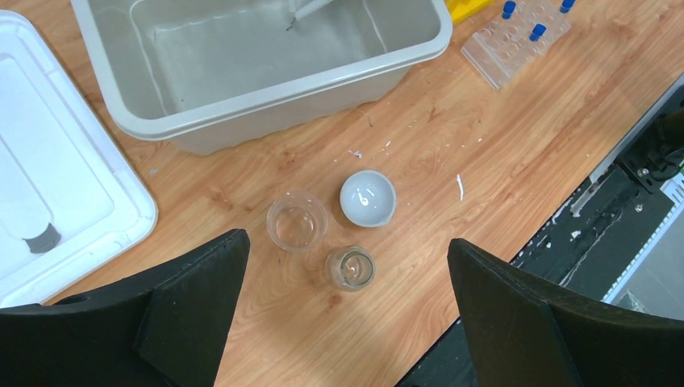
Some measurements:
Would you say the smooth white round dish at pixel (368,198) or the blue-capped tubes at pixel (538,32) is farther from the gripper's fingertips? Answer: The blue-capped tubes.
In the frame, is the white plastic tray at pixel (81,185) to the right or to the left of the blue-capped tubes at pixel (538,32)? Answer: Left.
Considering only the image's vertical axis, to reach the blue-capped tubes at pixel (538,32), which way does the white plastic tray at pixel (81,185) need to move? Answer: Up.
Would a 9 cm advance along the gripper axis leave the fingertips short of the level of the white plastic tray at pixel (81,185)? Answer: Yes.
